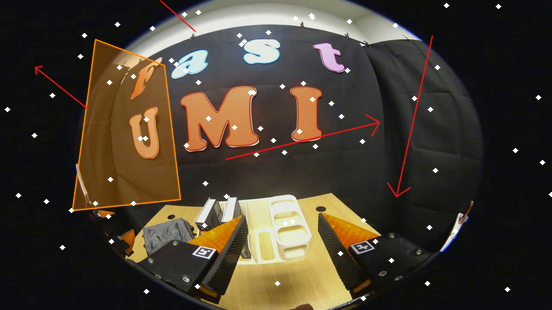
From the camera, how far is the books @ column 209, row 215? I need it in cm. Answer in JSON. {"estimate_cm": 32.1}
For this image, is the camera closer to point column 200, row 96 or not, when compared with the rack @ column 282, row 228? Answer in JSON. {"estimate": false}
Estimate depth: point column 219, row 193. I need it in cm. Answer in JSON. {"estimate_cm": 68.1}
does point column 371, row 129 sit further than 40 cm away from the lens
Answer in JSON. {"estimate": true}
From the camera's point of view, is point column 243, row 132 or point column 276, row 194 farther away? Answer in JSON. {"estimate": "point column 276, row 194"}
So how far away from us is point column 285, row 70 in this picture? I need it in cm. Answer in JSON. {"estimate_cm": 54.3}
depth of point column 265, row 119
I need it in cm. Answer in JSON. {"estimate_cm": 59.4}
